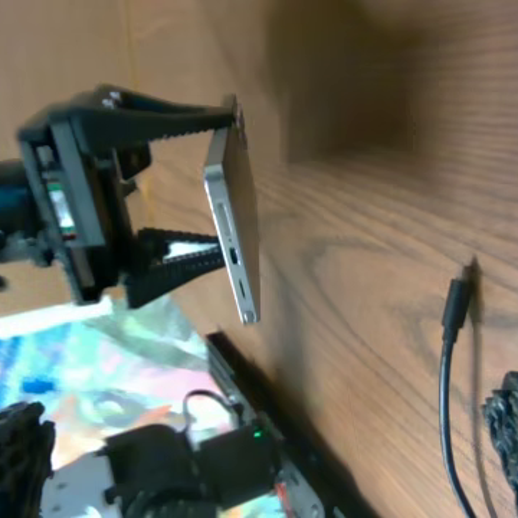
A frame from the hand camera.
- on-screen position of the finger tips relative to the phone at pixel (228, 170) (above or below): below
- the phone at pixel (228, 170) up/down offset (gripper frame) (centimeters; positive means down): -2.4
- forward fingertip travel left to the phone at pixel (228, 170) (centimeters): 11.8
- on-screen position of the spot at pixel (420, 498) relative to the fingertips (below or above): below
